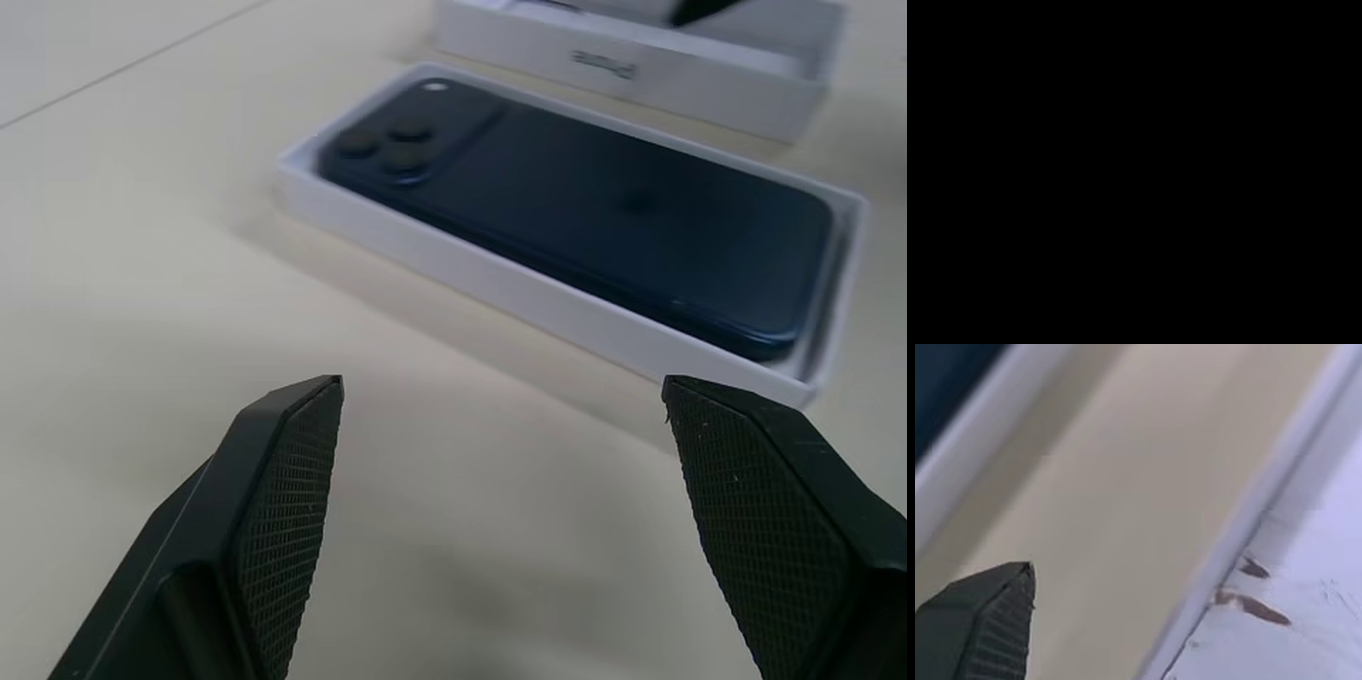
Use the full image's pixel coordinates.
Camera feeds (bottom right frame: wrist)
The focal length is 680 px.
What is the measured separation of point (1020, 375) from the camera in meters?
0.16

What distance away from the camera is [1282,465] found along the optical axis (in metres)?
0.15

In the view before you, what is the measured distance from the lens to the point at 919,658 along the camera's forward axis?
7.0cm

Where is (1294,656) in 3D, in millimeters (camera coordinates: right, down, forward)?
(33, 31, 142)

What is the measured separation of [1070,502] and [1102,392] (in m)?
0.03

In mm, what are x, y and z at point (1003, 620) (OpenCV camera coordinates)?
(-17, 14, 84)

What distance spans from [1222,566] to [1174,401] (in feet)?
0.14

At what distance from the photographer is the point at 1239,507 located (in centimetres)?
14.5

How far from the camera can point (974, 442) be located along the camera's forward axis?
0.15 metres

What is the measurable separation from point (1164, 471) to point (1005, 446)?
38 mm

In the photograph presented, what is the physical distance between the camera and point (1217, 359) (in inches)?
6.33

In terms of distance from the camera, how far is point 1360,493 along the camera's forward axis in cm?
14.9

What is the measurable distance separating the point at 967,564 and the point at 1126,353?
6.2 cm

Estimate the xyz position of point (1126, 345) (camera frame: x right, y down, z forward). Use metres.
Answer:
(-0.003, -0.040, 0.163)

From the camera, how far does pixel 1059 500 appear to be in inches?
6.17

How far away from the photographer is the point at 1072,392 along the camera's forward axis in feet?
0.53
